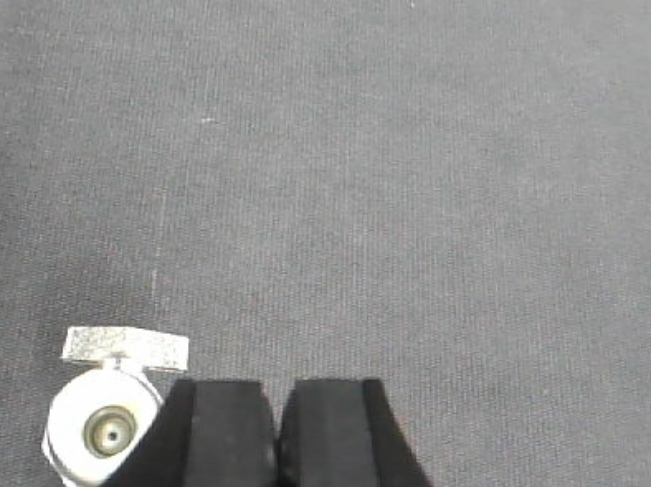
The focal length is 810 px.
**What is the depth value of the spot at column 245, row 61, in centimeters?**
40.1 cm or so.

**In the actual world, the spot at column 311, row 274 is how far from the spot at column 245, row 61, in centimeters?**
approx 11.5 cm

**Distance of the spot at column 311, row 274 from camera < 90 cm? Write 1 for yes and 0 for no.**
1

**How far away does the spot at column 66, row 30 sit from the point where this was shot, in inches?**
15.5 in or so.

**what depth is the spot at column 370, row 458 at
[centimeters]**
I'd say 9.3 cm.

